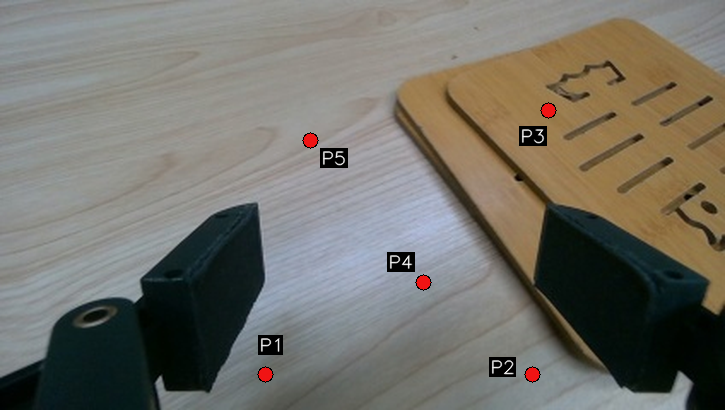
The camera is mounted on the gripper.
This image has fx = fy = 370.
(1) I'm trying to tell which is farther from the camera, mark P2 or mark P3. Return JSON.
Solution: {"result": "mark P3"}
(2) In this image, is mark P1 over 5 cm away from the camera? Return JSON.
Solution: {"result": true}
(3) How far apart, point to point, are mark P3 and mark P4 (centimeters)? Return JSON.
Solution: {"result_cm": 10.4}
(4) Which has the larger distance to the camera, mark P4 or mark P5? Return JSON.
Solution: {"result": "mark P5"}
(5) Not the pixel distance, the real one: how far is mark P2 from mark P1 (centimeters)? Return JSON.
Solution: {"result_cm": 8.3}
